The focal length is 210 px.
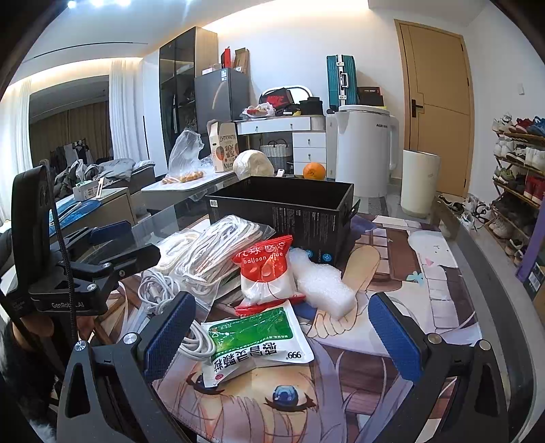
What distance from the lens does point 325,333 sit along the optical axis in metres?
0.16

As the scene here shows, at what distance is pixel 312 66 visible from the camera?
183.3 centimetres

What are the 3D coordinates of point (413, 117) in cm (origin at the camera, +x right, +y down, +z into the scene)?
(147.5, -133.6, 172.6)

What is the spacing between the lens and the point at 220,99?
6.384 ft

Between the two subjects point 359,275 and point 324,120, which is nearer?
point 359,275

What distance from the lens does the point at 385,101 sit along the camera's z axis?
1770 mm

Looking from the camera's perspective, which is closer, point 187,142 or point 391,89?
point 187,142

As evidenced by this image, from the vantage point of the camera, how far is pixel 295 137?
1959mm

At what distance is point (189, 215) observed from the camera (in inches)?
16.73

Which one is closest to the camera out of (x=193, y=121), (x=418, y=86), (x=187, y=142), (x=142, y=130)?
(x=187, y=142)

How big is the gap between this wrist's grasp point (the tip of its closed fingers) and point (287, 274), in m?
0.05

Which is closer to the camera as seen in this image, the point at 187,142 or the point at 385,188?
the point at 385,188

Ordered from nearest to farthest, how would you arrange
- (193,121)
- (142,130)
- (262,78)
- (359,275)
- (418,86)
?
1. (359,275)
2. (418,86)
3. (262,78)
4. (193,121)
5. (142,130)

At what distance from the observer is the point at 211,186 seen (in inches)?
43.46

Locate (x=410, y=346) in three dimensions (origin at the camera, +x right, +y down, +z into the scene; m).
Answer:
(0.050, 0.043, 0.062)

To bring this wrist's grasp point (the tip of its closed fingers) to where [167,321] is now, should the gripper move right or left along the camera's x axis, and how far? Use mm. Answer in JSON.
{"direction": "left", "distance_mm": 51}

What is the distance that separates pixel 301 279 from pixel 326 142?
1.96 meters

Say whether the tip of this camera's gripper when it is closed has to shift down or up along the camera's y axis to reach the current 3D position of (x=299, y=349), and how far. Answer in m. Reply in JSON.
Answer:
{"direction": "down", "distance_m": 0.043}

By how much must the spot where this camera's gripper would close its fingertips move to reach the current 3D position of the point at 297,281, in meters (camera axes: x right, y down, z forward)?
(0.012, 0.006, 0.062)

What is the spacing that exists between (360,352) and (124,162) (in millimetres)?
2369

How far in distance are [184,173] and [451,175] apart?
2761 millimetres

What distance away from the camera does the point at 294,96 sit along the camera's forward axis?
2.06 meters

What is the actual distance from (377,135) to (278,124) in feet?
5.92

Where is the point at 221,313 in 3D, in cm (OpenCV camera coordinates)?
(-5.8, 7.3, 18.2)

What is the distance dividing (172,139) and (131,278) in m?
3.05

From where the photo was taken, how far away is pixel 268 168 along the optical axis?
0.64 m

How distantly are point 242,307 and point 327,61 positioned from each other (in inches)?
87.46
